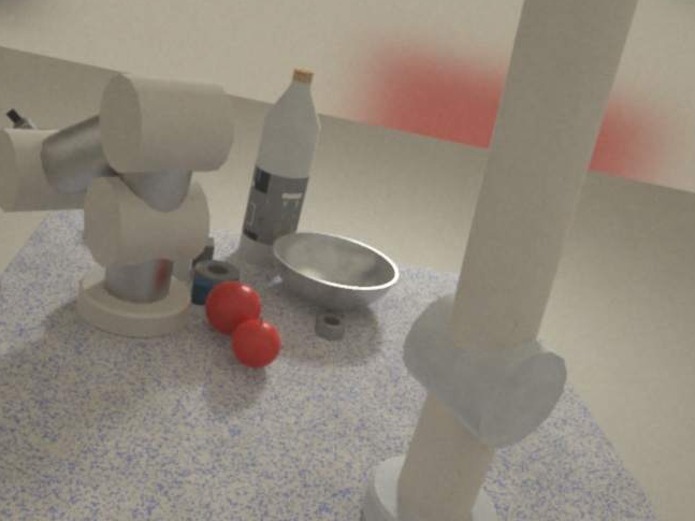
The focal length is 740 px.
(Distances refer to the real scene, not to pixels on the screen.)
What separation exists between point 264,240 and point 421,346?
1.833 ft

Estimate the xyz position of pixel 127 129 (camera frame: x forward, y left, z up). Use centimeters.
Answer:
(80.0, 24.2, 14.4)

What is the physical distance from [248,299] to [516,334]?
1.388 ft

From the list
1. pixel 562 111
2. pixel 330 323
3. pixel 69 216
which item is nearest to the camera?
pixel 562 111

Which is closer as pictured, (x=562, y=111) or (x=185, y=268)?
(x=562, y=111)

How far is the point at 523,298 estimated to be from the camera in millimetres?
590

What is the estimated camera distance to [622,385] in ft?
8.50

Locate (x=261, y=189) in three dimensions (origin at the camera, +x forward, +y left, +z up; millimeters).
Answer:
(1143, 133, 110)

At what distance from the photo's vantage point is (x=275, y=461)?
0.76m

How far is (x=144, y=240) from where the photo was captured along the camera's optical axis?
2.801 feet

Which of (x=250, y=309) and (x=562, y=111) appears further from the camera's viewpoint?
(x=250, y=309)

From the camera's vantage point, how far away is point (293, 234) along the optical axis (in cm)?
117.9

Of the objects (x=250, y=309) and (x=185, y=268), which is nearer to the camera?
(x=250, y=309)

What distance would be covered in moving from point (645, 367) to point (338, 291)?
2.07 meters

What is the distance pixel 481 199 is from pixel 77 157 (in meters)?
0.53

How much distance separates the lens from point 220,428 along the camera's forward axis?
30.83 inches

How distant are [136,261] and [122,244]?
4.5 centimetres

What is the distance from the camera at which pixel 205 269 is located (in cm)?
108.3

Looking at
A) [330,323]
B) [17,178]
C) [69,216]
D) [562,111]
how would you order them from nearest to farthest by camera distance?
[562,111], [17,178], [330,323], [69,216]

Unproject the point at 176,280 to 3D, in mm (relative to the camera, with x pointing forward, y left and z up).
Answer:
(990, 231, -28)

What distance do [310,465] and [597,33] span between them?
0.49m

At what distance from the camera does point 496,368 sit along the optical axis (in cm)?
59.9

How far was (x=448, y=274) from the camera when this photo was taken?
4.447 ft
